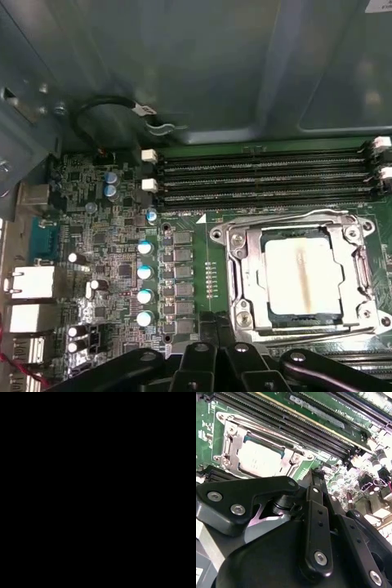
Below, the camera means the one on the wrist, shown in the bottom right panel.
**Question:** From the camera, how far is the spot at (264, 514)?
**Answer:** 0.106 metres.

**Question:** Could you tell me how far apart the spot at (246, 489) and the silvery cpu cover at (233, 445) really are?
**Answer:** 0.100 metres.

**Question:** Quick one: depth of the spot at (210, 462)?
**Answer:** 0.201 metres.

